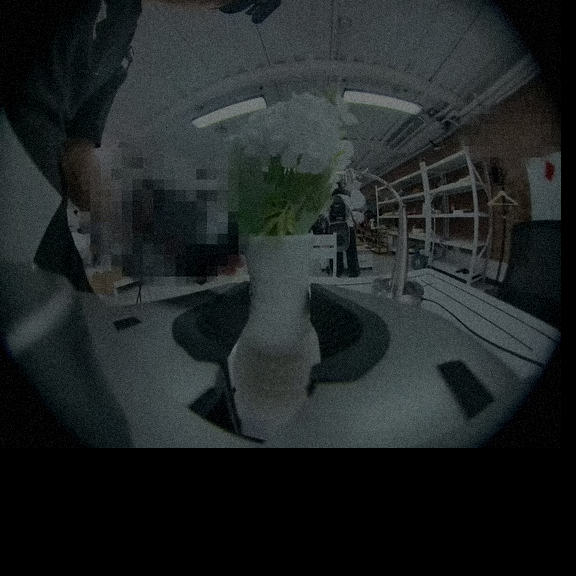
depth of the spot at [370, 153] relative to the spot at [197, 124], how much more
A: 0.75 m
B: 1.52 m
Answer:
B
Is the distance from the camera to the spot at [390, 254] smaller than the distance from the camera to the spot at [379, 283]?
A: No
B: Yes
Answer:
A
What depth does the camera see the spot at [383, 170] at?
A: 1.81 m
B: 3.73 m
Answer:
B
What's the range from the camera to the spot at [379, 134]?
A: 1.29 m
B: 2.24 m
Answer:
B
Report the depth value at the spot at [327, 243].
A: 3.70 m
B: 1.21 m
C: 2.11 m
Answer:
B
